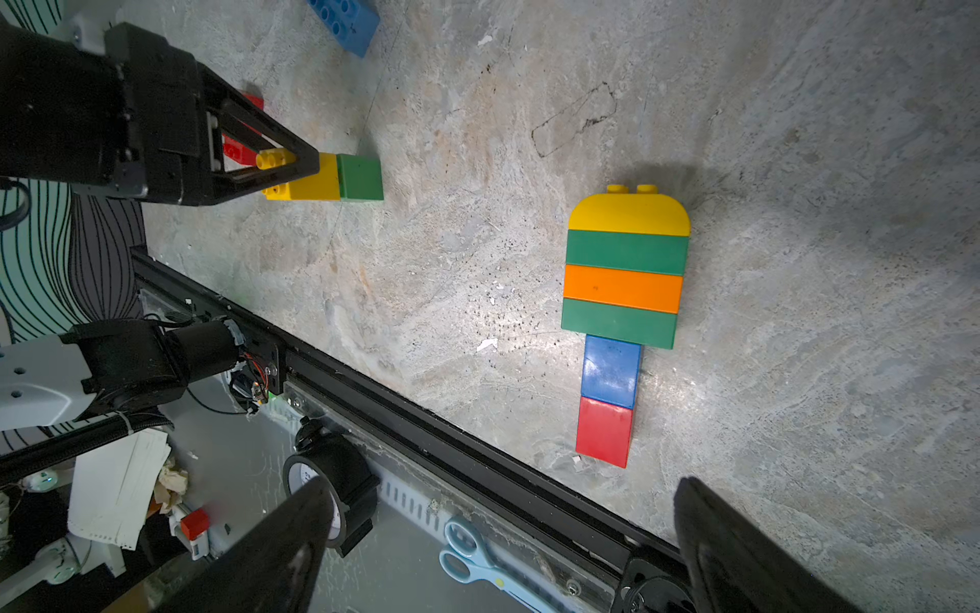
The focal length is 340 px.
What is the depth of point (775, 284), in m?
0.187
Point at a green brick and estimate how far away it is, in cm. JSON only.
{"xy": [638, 326], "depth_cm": 19.5}
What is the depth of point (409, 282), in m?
0.308
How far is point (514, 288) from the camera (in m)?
0.261
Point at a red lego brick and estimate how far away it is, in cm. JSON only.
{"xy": [604, 420], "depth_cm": 21.4}
